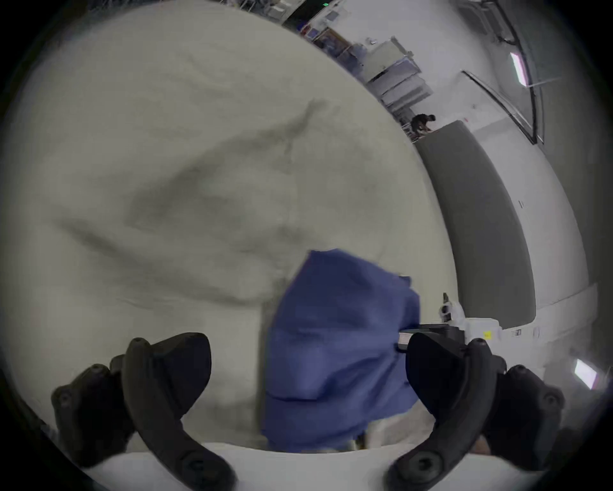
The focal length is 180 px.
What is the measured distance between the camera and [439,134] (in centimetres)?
99.2

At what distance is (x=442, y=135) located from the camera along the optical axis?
97.6cm

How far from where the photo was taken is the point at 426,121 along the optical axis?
12.056ft

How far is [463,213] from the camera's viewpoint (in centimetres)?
83.5

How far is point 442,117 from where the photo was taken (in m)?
4.777

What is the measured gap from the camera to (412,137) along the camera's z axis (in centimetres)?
395.8

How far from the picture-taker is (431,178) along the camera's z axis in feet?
3.409

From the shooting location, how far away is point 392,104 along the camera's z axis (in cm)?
444.3

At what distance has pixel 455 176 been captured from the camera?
0.894m
